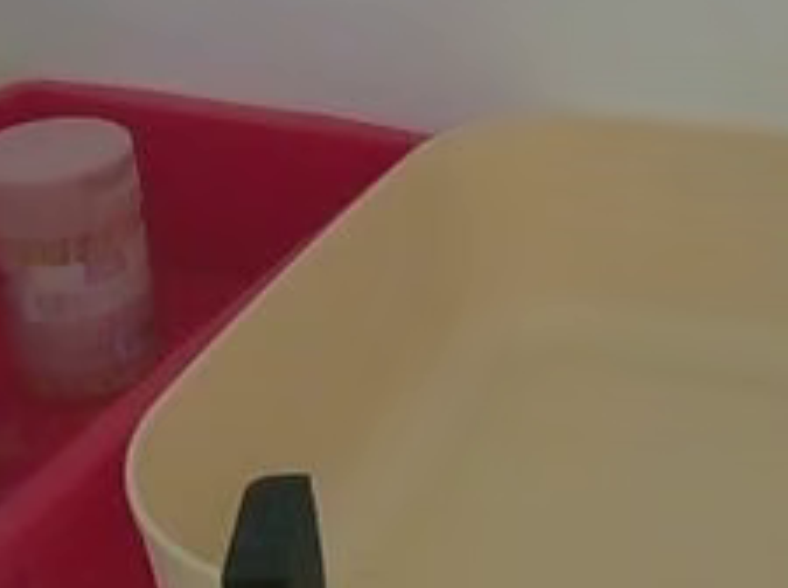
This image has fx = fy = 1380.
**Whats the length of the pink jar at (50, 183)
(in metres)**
Best guess, 0.088 m.

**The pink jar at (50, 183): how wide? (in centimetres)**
Around 4.2 cm across.

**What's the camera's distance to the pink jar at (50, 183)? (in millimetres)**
About 404 mm.

